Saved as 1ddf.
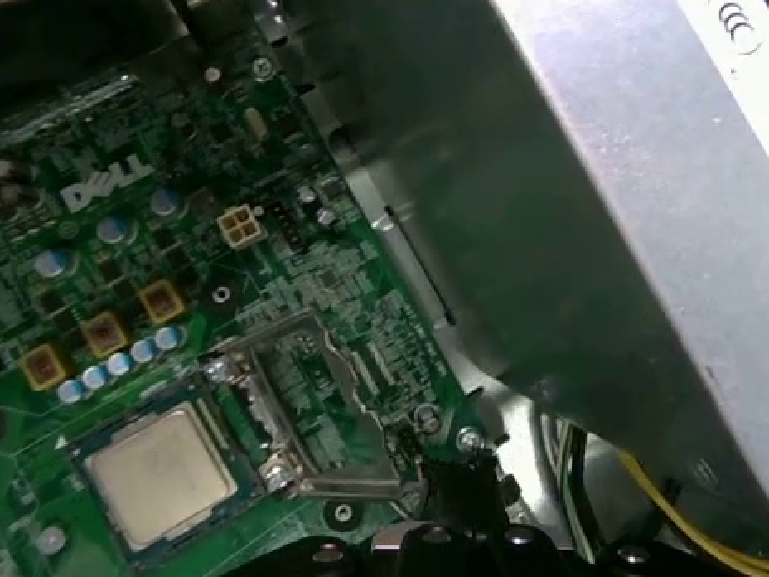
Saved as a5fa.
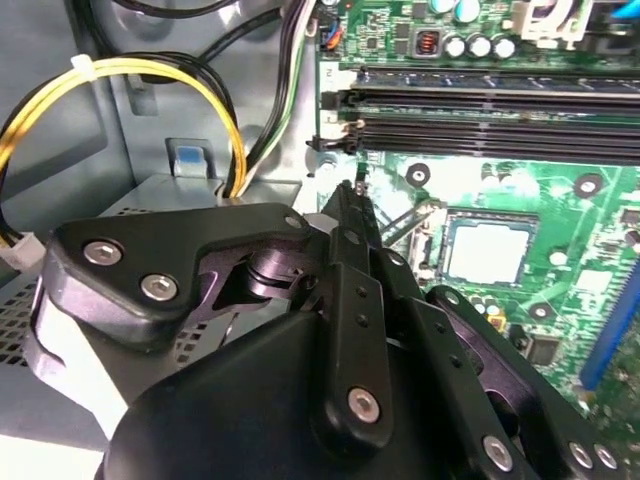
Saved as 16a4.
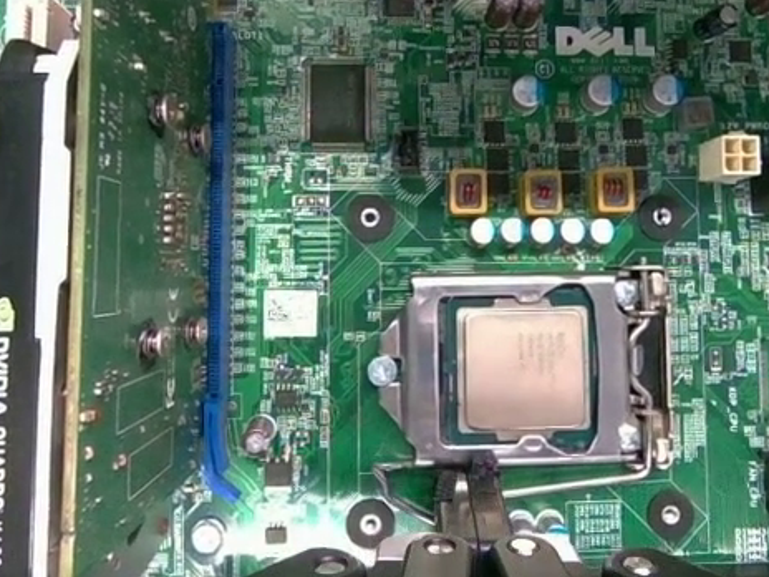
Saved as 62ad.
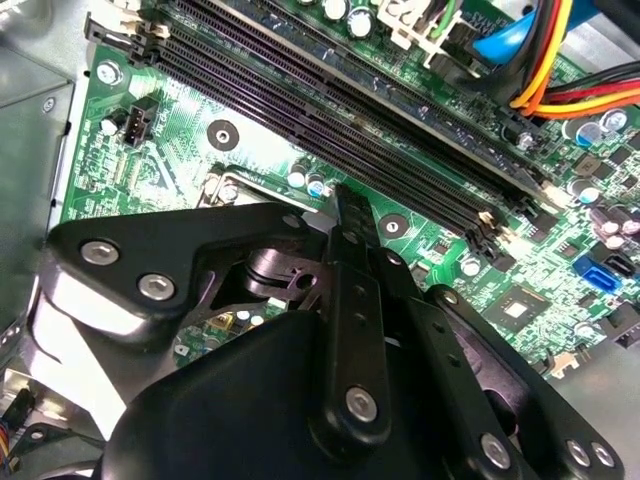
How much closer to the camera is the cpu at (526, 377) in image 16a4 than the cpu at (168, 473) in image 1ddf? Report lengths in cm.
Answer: 2.6
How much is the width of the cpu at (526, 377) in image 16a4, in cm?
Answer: 3.2
